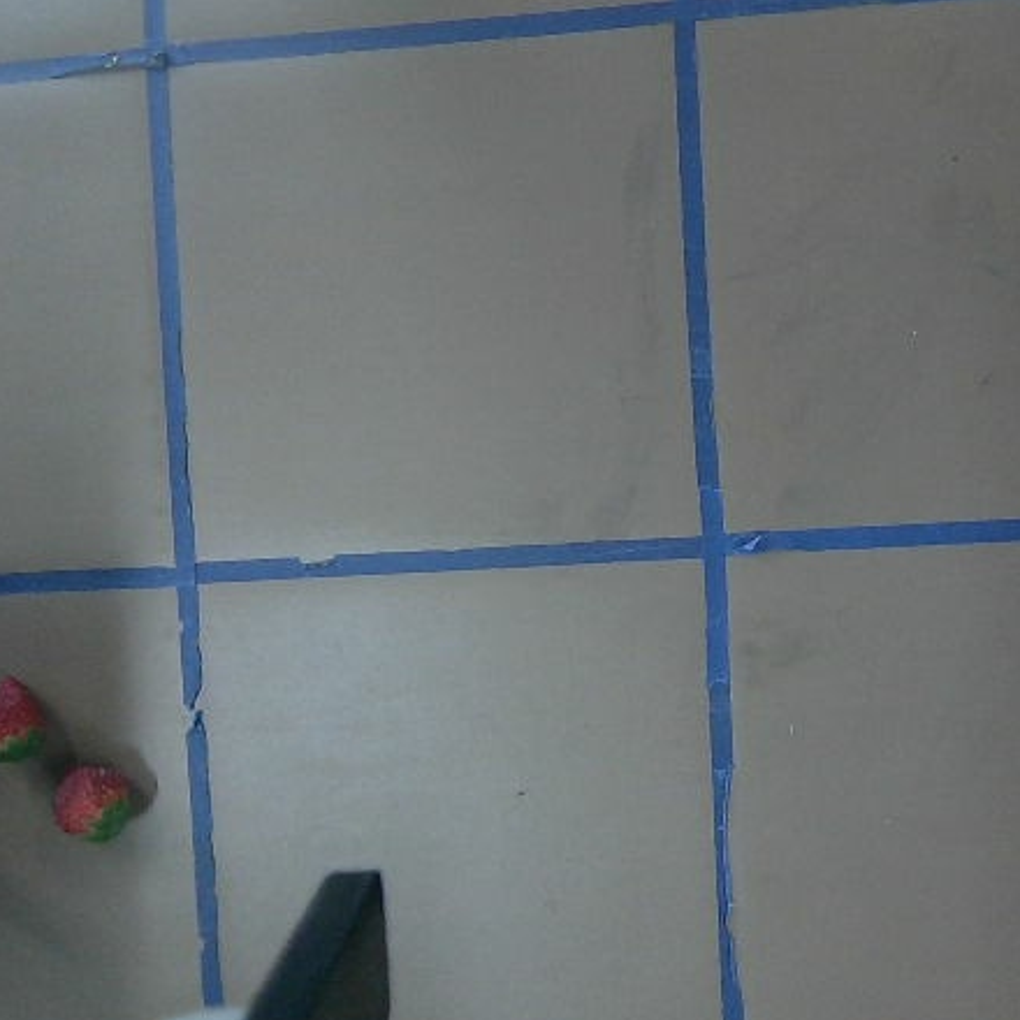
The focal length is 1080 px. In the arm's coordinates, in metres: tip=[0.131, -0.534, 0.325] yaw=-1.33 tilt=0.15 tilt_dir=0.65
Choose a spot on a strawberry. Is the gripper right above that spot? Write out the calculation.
Strawberry: at (5, 729)
Spot straight below the gripper: (703, 652)
Offset right in the picture ≈ -0.311 m
Offset up in the picture ≈ -0.028 m
Picture right, in the arm's axes = (cos(yaw), sin(yaw)) = (cos(-1.33), sin(-1.33)) = (0.238, -0.971)
Picture up, in the arm's axes = (-sin(yaw), cos(yaw)) = (0.971, 0.238)
Move = offset right × picture right + offset up × picture up = -0.311 × (0.238, -0.971) + (-0.028) × (0.971, 0.238) = (-0.101, 0.295) m
Goal = tip + move = (0.131, -0.534) + (-0.101, 0.295) = (0.030, -0.239) m
Distance to move = √((-0.101)² + 0.295²) = 0.312 m
Lined up (within 0.02 m)? 0.312 ≥ 0.02, so no
